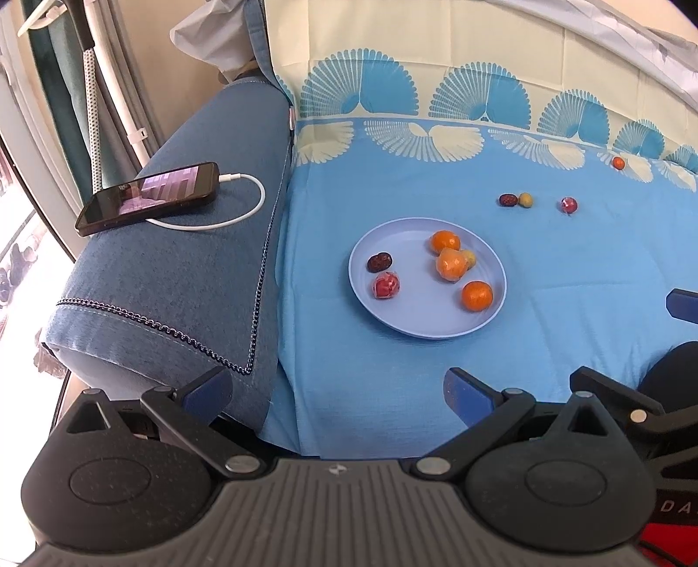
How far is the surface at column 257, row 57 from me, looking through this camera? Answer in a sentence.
I'd estimate 56.7 centimetres.

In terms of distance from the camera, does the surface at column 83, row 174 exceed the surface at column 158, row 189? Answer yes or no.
yes

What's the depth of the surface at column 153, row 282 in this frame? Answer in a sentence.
The depth is 23.5 centimetres.

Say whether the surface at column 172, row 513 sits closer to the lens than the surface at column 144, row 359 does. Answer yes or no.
yes

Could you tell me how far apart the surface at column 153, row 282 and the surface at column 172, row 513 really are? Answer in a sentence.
It comes to 23.4 centimetres.

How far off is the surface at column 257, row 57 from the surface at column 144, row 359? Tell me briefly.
Roughly 67.9 centimetres.

